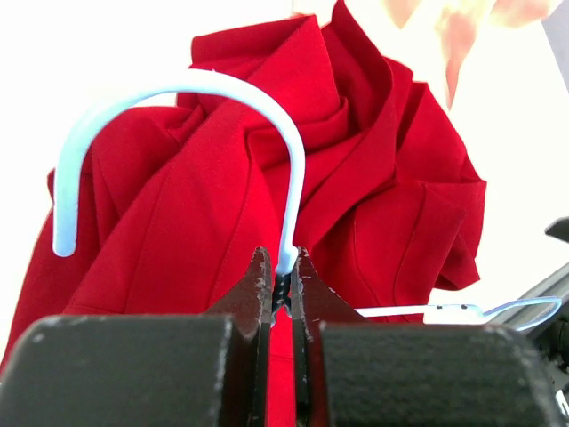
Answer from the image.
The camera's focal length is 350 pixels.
(1) So how far away from us is pixel (104, 183) in this picture? (in millimetres) Tell me briefly.
Solution: That's 230 millimetres.
(2) Tell me if pixel (360, 400) is farther away than pixel (136, 131). Write 1 for yes and 0 for no.
Solution: 0
(3) Depth estimate for pixel (204, 38), please. (in millimetres) Tell me briefly.
Solution: Around 290 millimetres.
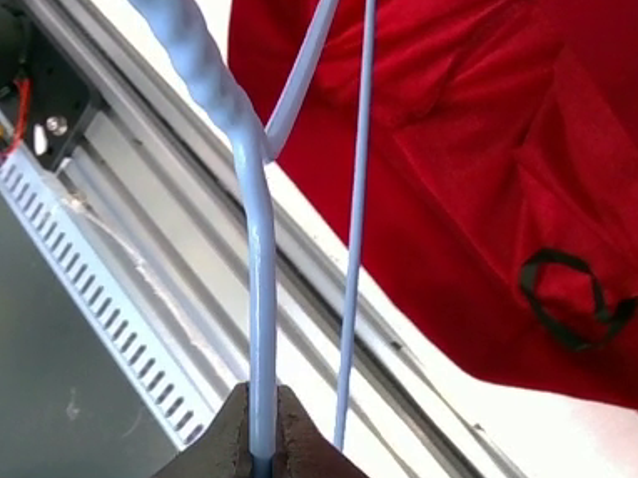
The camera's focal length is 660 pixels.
(4) So how far away from us is pixel (99, 340) in this picture? (in millimetres) Tell me briefly.
Solution: That's 422 millimetres.
(5) Tell me if pixel (202, 455) is farther away than pixel (106, 335). Write 1 for yes and 0 for no.
Solution: 0
(6) Depth estimate for pixel (117, 179), please. (in millimetres) Tell me briefly.
Solution: Around 422 millimetres.
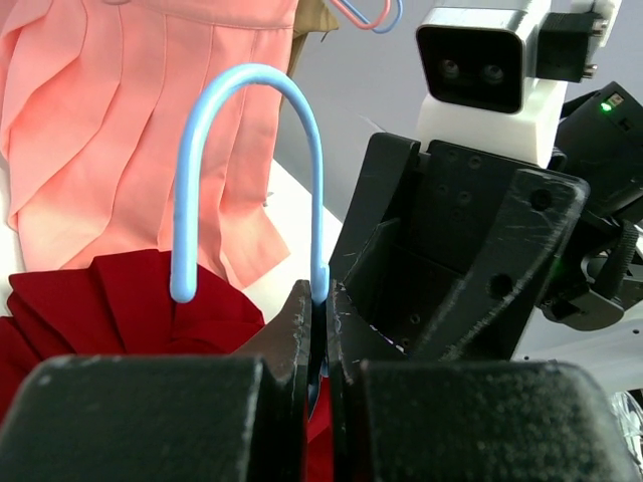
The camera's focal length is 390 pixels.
(7) So how far away from us is pixel (74, 31) in this picture? (in millimetres) Tell me briefly.
Solution: That's 380 millimetres.
(8) Tell me if pixel (244, 417) is farther away than pixel (406, 82). Write 1 for yes and 0 for no.
Solution: 0
(9) Depth estimate for pixel (99, 104), please. (in millimetres) Tell me briefly.
Solution: Around 412 millimetres.
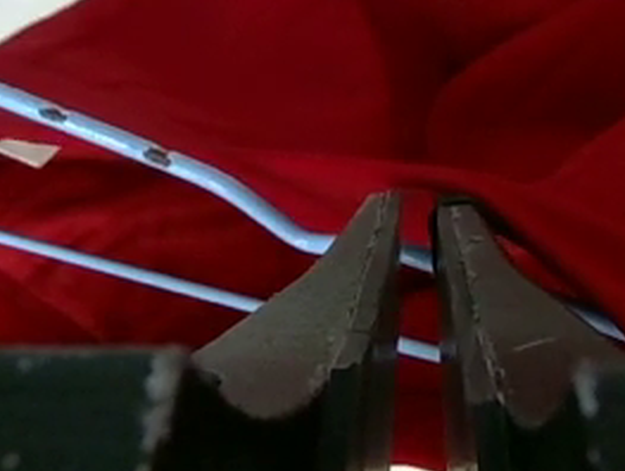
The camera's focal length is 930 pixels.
(10) So how far away from us is pixel (462, 120) in this picture? (in millimetres) Tell me briefly.
Solution: That's 371 millimetres.
(11) Depth estimate for pixel (207, 46), please. (in millimetres) Tell me briefly.
Solution: Around 362 millimetres.
